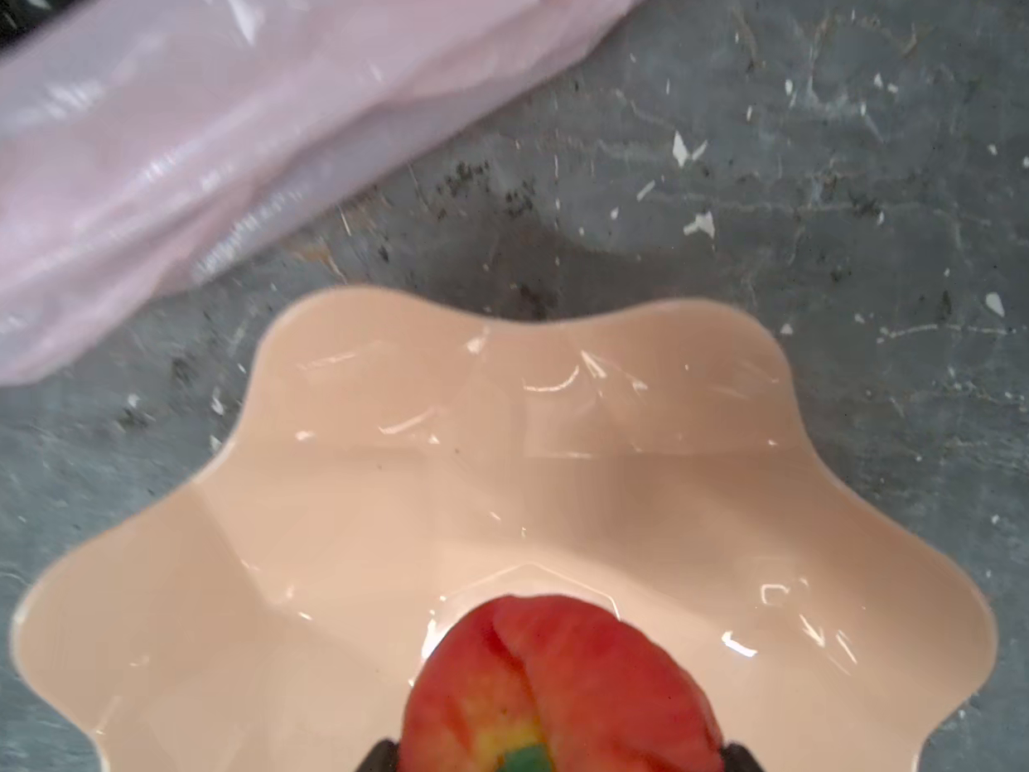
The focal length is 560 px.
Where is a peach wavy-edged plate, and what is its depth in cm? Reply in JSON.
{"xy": [237, 597], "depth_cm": 16.6}
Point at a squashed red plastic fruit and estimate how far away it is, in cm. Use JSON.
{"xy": [552, 684], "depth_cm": 8.7}
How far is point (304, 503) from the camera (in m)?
0.163
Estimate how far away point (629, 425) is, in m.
0.163
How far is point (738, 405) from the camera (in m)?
0.146
